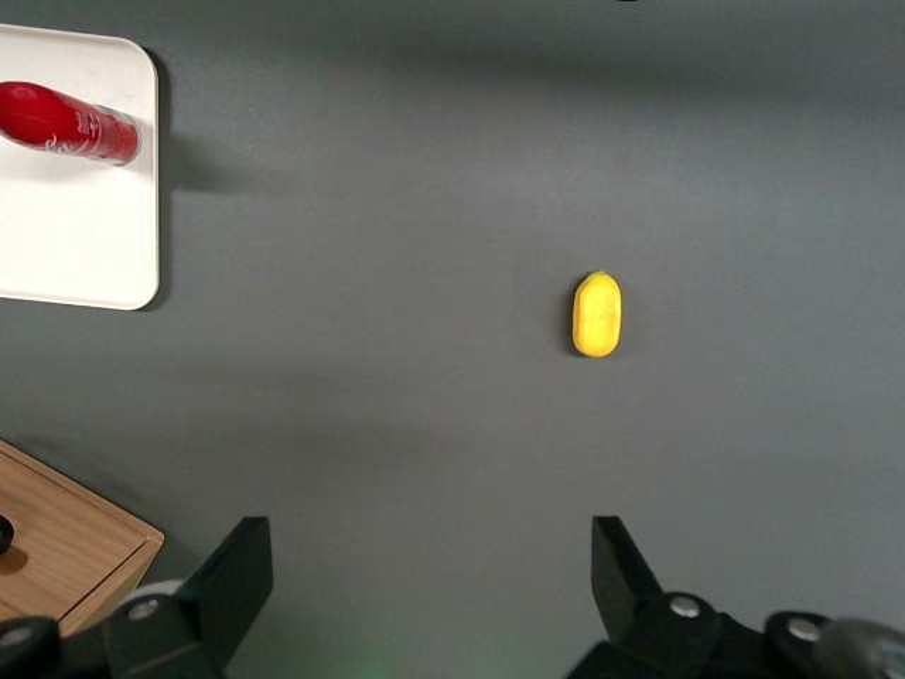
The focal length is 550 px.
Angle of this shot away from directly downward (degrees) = 11°
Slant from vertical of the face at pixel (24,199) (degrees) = 89°
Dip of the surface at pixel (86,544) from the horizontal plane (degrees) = 89°
